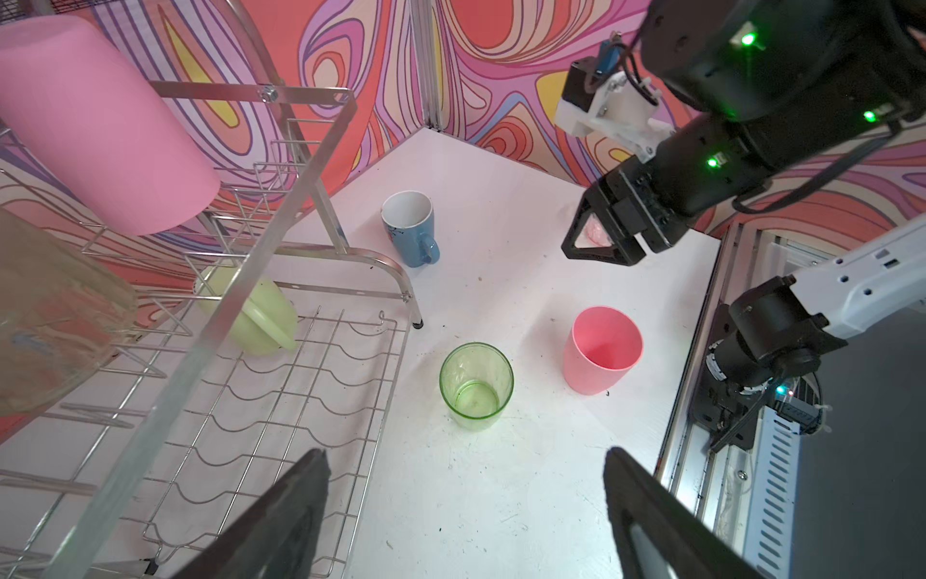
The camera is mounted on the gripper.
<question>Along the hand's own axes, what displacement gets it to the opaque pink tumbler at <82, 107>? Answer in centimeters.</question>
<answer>Left: 21.0 centimeters, then up: 8.9 centimeters, then forward: 14.2 centimeters.</answer>
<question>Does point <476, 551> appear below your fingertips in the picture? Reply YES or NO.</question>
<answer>YES.</answer>
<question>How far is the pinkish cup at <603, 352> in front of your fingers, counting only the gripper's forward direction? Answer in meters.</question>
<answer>About 0.293 meters.</answer>
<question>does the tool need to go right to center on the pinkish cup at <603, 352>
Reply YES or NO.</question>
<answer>YES.</answer>
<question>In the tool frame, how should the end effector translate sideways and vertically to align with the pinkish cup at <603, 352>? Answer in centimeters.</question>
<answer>Right: 19.1 centimeters, then down: 18.8 centimeters.</answer>
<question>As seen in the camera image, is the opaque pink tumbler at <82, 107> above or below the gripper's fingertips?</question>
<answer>Above.</answer>
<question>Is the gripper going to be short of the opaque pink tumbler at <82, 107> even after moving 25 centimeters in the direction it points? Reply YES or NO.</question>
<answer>NO.</answer>
